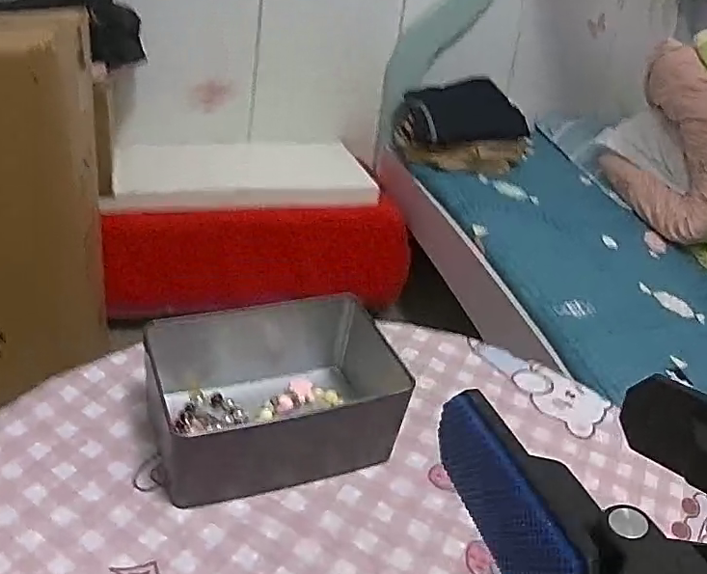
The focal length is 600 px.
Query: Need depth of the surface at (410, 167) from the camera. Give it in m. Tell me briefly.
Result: Maybe 1.58 metres.
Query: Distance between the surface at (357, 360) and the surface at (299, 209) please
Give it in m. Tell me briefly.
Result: Best guess: 1.04 metres.
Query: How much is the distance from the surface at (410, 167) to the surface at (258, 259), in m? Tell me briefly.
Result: Estimated: 0.48 metres.
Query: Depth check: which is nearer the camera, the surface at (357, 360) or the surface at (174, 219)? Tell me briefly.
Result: The surface at (357, 360), by the look of it.
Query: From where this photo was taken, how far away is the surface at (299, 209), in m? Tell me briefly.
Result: 1.42 metres, roughly.
